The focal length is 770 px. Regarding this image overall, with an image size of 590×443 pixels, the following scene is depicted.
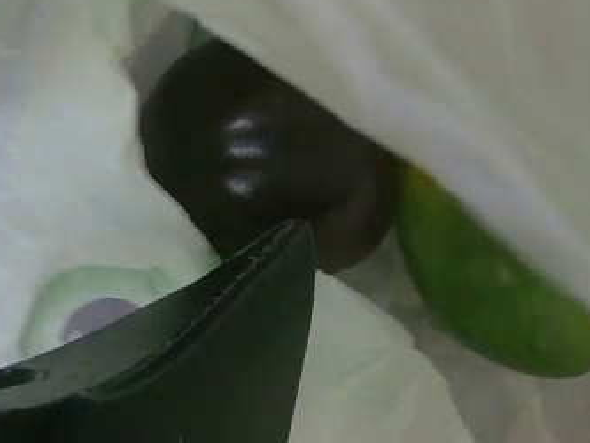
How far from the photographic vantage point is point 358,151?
194 millimetres

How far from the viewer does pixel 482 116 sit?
0.228m

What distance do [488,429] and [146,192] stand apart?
5.42 inches

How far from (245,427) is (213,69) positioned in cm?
10.4

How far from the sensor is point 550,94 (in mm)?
235

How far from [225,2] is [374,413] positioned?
4.77 inches

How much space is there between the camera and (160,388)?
8.3 centimetres

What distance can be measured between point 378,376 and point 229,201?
71 mm

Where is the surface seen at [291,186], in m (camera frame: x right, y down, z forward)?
(0.000, -0.008, 0.189)

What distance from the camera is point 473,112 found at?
0.745 ft

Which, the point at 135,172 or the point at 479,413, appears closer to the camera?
the point at 135,172

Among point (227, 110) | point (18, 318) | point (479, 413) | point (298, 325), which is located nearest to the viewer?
point (298, 325)

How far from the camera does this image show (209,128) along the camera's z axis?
188mm

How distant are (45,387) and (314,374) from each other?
0.467 feet

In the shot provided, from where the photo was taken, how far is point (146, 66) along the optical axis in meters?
0.210

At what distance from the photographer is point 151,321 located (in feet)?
0.330

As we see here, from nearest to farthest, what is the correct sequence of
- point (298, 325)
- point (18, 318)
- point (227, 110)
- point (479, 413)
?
point (298, 325) → point (227, 110) → point (18, 318) → point (479, 413)

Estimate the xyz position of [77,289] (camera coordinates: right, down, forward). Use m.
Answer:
(-0.052, 0.016, 0.208)

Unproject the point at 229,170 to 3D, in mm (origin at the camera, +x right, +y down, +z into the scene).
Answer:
(-15, -12, 187)

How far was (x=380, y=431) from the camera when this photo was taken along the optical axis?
0.225m

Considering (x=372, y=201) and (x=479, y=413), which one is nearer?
(x=372, y=201)

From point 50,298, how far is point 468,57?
13.3 centimetres
